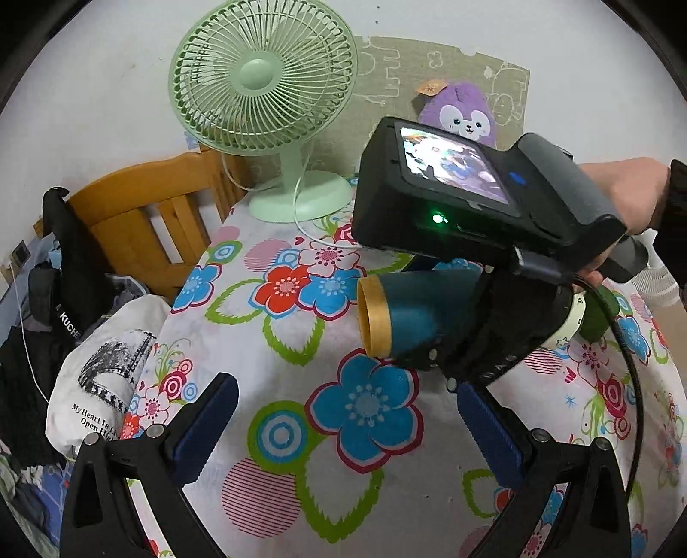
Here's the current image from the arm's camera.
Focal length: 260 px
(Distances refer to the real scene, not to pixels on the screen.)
What distance separates pixel (196, 318) from pixel (378, 198)? -> 24.3cm.
need distance pixel (184, 311) to pixel (303, 147) -> 28.5cm.
Give the pixel coordinates of the cup. Answer skip if you can't see it. -> (404, 313)
What is the depth value of the wooden chair? Answer skip if you can't see it. -> 50.3cm.
At which pixel can you see a purple plush, and how far away, in cm? Answer skip if you can't see it. -> (462, 114), 31.7cm
